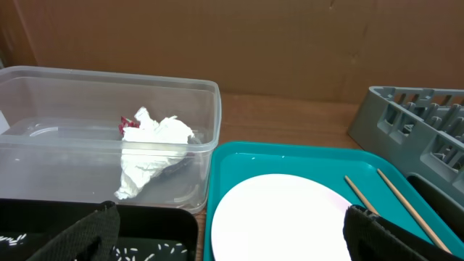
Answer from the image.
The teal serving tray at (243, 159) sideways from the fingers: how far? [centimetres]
Right by 1.9 centimetres

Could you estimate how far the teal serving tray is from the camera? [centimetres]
38.4 centimetres

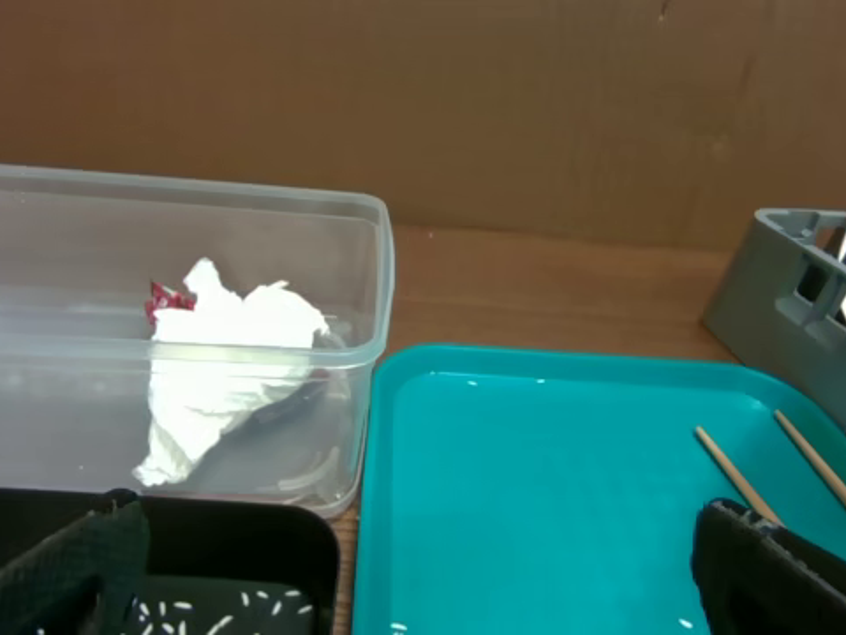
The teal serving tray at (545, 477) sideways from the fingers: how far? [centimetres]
Right by 7.0 centimetres

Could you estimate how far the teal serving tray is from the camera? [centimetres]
32.5 centimetres

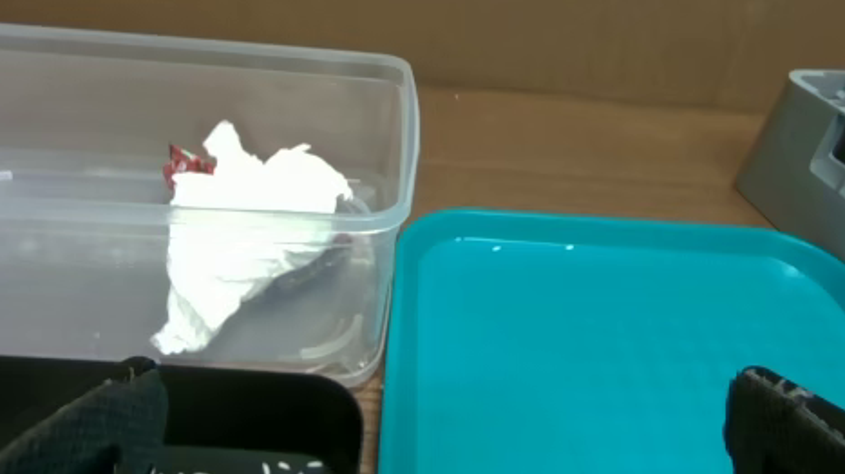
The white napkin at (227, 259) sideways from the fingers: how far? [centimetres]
Left by 11.0 centimetres

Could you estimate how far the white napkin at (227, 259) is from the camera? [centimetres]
29.2 centimetres

